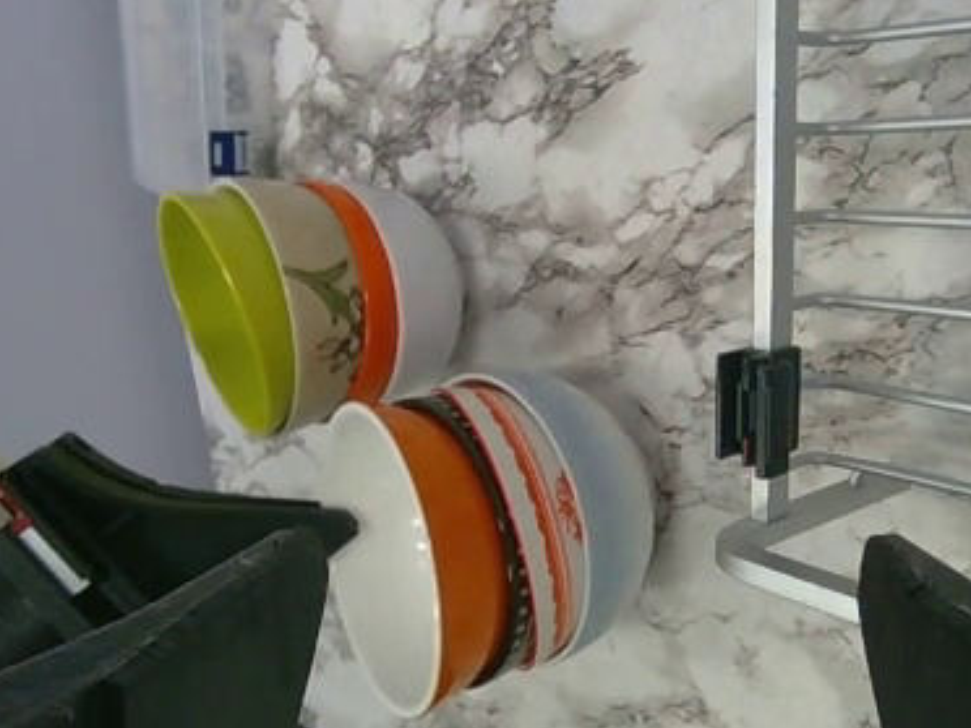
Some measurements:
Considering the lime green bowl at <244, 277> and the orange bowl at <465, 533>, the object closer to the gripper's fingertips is the orange bowl.
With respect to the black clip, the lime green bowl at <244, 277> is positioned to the left in the frame.
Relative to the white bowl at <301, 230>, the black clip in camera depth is closer.
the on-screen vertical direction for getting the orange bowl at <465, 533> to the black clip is up
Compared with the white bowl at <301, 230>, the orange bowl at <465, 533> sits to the right in the photo.
